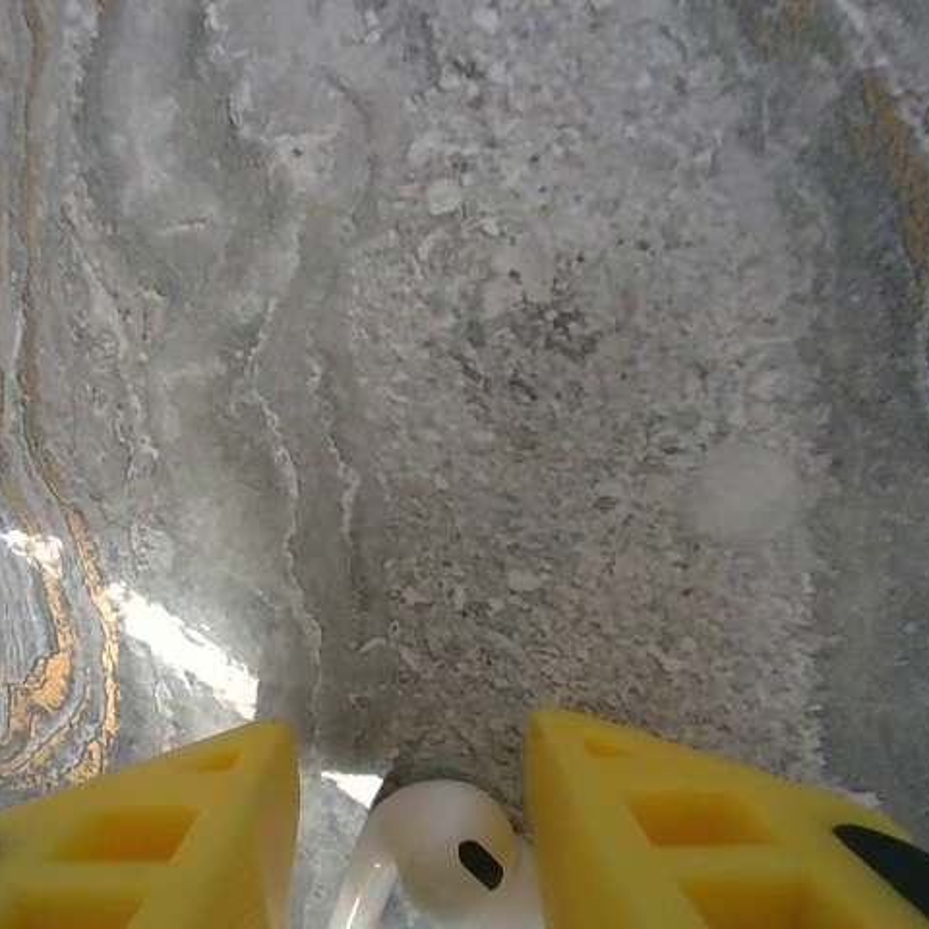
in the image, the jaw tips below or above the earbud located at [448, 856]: above
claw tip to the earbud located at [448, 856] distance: 1.3 centimeters
